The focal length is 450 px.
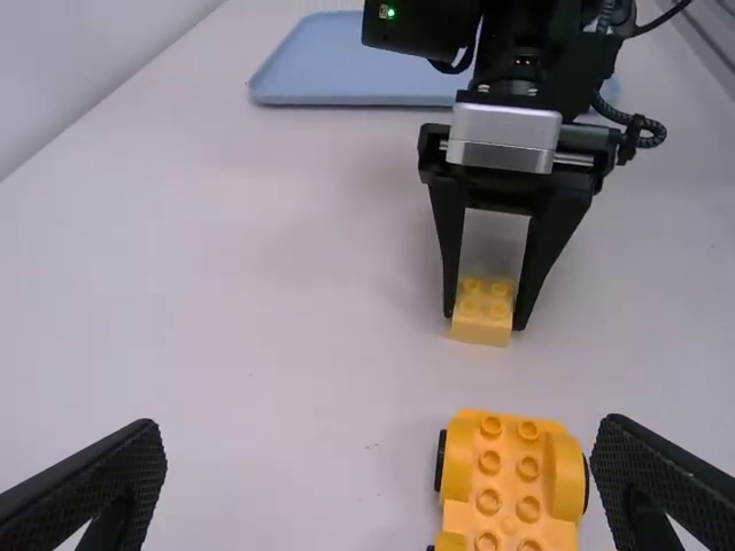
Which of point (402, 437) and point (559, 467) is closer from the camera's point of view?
point (559, 467)

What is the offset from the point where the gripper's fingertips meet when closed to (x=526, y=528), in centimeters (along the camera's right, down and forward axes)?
(5.7, 6.2, 7.7)

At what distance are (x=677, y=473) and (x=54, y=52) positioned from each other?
2.058 ft

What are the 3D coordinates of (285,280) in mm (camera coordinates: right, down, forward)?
(-61, 1, 298)

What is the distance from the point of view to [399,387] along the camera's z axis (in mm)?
239

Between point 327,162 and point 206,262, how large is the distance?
0.468ft

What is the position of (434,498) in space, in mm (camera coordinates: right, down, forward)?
(26, 99, 201)

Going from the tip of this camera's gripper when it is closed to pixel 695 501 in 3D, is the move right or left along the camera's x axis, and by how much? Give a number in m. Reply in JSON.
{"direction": "right", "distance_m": 0.046}

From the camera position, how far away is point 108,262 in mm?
322

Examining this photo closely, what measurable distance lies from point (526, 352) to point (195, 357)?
18.9cm

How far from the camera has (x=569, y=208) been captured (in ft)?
0.72

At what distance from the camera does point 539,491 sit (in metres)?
0.18

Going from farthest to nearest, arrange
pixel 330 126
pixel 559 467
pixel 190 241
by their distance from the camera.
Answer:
pixel 330 126 → pixel 190 241 → pixel 559 467

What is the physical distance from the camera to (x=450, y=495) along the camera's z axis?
180 mm

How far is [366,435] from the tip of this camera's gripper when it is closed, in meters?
0.14

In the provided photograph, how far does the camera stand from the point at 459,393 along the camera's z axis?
23.5 cm

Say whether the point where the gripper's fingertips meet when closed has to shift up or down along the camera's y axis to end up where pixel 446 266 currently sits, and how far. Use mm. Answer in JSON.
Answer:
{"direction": "up", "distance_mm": 42}

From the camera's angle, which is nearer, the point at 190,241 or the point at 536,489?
the point at 536,489

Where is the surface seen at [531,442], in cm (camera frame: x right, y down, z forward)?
(6.7, 7.1, 19.4)

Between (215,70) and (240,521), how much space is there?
1.737 feet

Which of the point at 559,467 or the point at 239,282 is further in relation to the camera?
the point at 239,282

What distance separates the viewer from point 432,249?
31.1cm

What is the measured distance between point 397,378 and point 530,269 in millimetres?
91

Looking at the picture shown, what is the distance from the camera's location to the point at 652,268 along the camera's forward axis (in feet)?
0.94

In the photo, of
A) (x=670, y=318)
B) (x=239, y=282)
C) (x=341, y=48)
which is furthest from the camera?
(x=341, y=48)

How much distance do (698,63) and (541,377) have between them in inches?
18.36

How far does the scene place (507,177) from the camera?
0.22 metres
